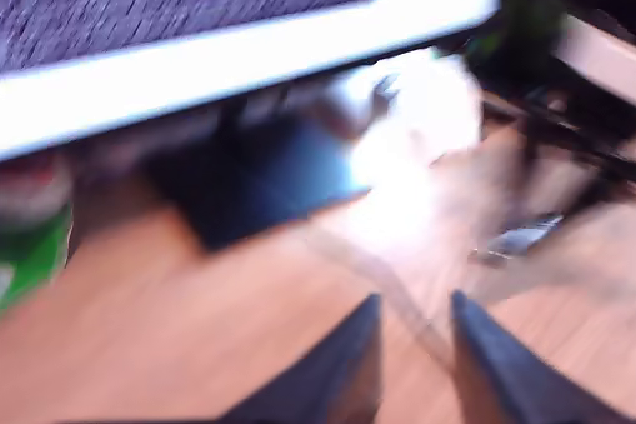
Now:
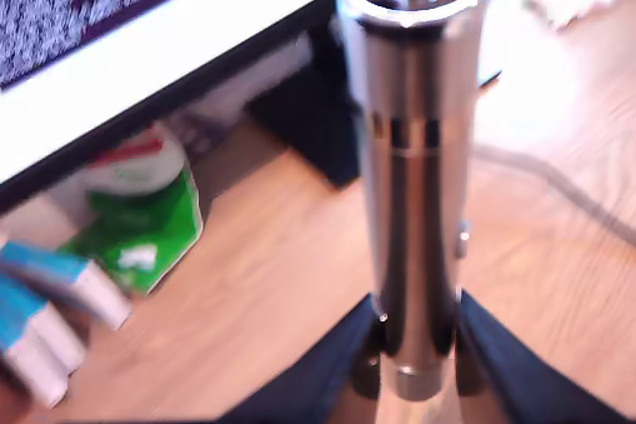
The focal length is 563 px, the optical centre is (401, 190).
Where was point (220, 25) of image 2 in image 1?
[141, 93]
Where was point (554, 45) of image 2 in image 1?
[420, 174]
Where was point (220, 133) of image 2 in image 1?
[111, 180]
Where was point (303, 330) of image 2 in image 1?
[141, 376]
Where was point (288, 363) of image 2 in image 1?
[119, 404]
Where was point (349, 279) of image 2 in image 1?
[197, 337]
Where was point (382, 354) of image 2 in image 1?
moved
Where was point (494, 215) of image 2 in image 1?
[337, 305]
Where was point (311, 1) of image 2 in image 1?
[227, 93]
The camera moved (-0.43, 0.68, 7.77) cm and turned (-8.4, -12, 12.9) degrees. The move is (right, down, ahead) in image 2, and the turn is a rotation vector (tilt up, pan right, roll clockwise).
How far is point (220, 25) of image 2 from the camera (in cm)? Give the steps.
In image 1: (141, 93)
Lens distortion: small
With the camera's turn undone = (141, 93) rotated by (8.4, 12, -12.9) degrees = (244, 62)
Shift in y = 62 − 25 = 37 px
Pixels from centre = 62 − 190 = -128 px
Depth = (focal length × move down − pixels from centre × move ahead) / shift = (563 × 0.68 − (-128) × 7.77) / 37 = (382.84 − (-994.56)) / 37 = 1377.4 / 37 = 37.2 cm
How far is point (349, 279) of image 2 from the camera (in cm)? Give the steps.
In image 1: (197, 337)
Lens distortion: small
With the camera's turn undone = (197, 337) rotated by (8.4, 12, -12.9) degrees = (352, 273)
Shift in y = 273 − 279 = -6 px, too small to triangulate
Depth ≈ 37.9 cm
